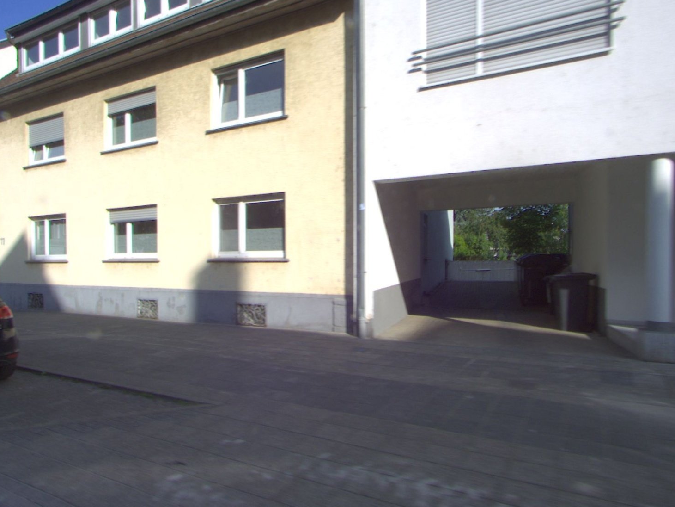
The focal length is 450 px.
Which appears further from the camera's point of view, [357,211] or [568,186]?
[568,186]

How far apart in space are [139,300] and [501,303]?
413 inches

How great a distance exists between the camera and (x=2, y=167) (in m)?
14.2

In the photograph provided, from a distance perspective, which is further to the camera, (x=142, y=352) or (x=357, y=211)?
(x=357, y=211)

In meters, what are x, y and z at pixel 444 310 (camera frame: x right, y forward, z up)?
(2.87, 12.27, -1.48)

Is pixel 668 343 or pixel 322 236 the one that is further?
pixel 322 236

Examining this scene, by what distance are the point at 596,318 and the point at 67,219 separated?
43.5 ft

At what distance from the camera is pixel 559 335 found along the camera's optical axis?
821 cm

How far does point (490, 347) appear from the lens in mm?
7020

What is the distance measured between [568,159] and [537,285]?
714cm

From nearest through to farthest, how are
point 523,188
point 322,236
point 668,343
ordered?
point 668,343 < point 322,236 < point 523,188

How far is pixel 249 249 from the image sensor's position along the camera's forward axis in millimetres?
9700

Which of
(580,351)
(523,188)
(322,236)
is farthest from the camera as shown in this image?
(523,188)

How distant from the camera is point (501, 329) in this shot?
888cm

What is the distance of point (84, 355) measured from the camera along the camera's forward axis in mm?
6750

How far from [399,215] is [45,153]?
10.7m

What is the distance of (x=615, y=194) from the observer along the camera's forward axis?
7.99m

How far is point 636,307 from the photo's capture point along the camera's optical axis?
7.80m

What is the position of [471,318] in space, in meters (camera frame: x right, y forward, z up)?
(3.12, 10.68, -1.45)

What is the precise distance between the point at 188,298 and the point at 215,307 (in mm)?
826

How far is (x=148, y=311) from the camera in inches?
443

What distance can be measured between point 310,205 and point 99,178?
6.65m

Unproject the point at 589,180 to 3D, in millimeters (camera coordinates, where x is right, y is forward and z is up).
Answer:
(5216, 9640, 1453)
